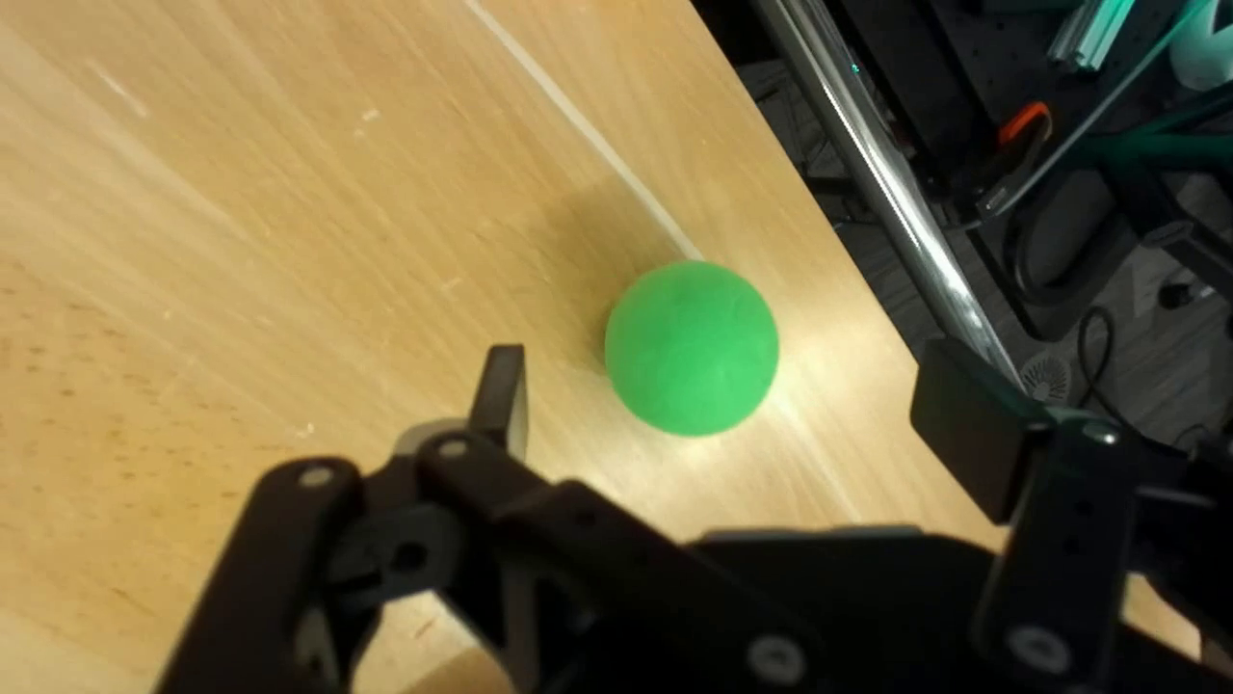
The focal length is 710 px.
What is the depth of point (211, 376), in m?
0.220
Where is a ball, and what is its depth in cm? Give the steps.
Location: (692, 349)
Opposite edges: (630, 287), (754, 411)
Apparent size = sqrt((754 - 630)^2 + (411 - 287)^2) = 175 px
Physical size ≈ 5.9 cm
Distance from the camera = focal length * physical size / apparent size = 710 * 5.9 / 175 = 23.9 cm
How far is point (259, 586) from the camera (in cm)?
8.1
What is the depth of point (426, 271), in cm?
23.9
